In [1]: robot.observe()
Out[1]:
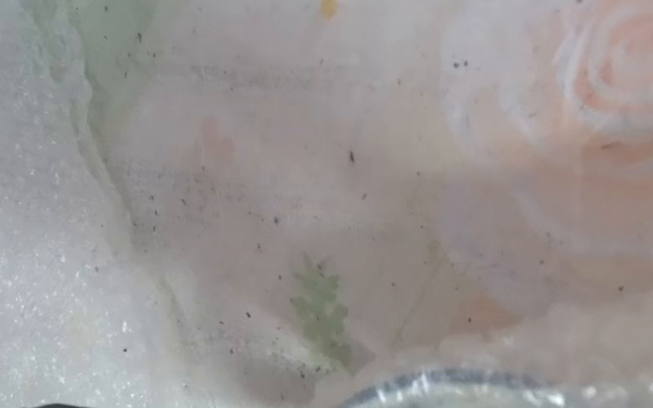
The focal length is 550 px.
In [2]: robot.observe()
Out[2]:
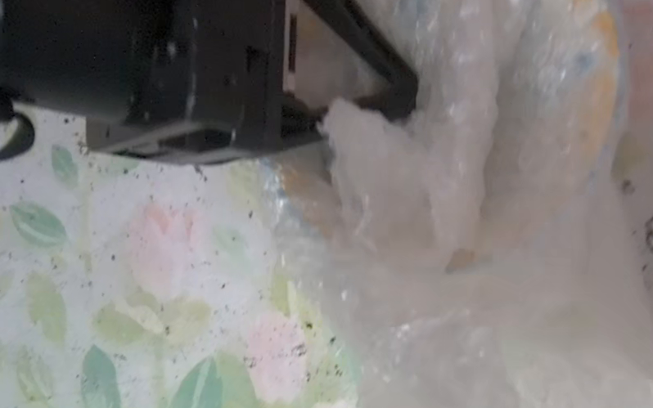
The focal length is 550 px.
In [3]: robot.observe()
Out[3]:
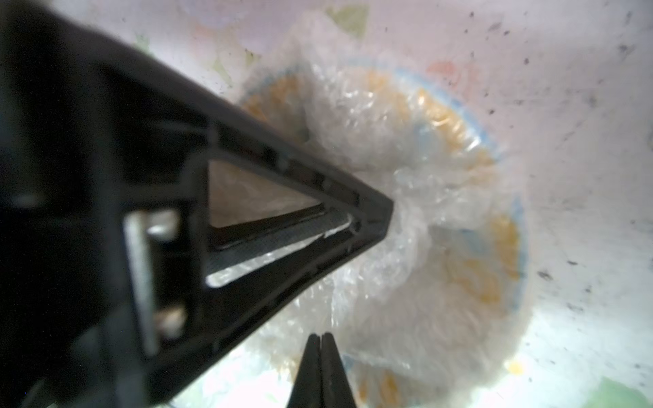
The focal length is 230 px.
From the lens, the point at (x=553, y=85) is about 9 centimetres away.
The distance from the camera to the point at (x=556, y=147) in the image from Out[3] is 10 centimetres.
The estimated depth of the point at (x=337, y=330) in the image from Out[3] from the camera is 13 centimetres.
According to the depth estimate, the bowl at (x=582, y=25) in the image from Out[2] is 18 centimetres from the camera.
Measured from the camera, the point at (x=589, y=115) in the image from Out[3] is 9 centimetres away.
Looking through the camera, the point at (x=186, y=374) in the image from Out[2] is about 27 centimetres away.
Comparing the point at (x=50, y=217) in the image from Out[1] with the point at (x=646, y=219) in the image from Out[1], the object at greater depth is the point at (x=50, y=217) in the image from Out[1].
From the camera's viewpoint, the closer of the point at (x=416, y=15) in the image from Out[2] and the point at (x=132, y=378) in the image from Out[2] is the point at (x=416, y=15) in the image from Out[2].
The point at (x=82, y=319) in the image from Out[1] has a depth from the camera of 27 centimetres.
